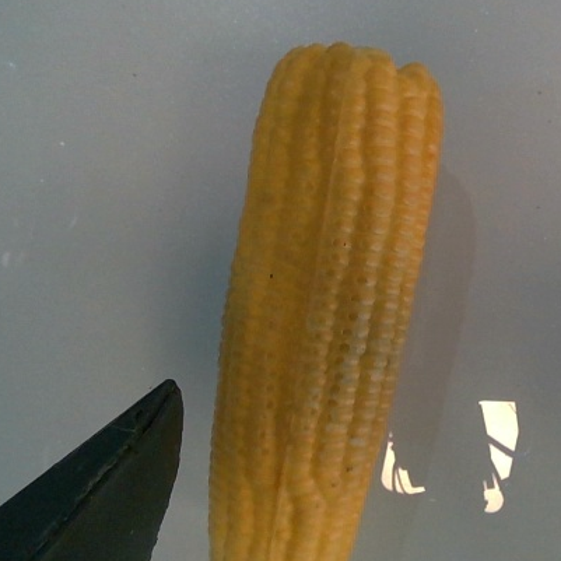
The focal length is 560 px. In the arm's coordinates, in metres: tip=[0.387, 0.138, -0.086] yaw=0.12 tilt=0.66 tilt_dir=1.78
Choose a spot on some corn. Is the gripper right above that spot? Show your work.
Corn: at (330, 315)
Spot straight below the gripper: (405, 389)
Offset right in the picture ~ -0.018 m
Offset up in the picture ~ 0.017 m
Picture right, in the arm's axes = (cos(yaw), sin(yaw)) = (cos(0.12), sin(0.12)) = (0.993, 0.120)
Picture up, in the arm's axes = (-sin(yaw), cos(yaw)) = (-0.120, 0.993)
Move = offset right * picture right + offset up * picture up = -0.018 * (0.993, 0.120) + 0.017 * (-0.120, 0.993) = (-0.020, 0.015) m
Goal = tip + move = (0.387, 0.138) + (-0.020, 0.015) = (0.367, 0.153) m
Length of the move = sqrt((-0.020)**2 + 0.015**2) = 0.025 m
Lined up (within 0.02 m)? 0.025 >= 0.02, so no
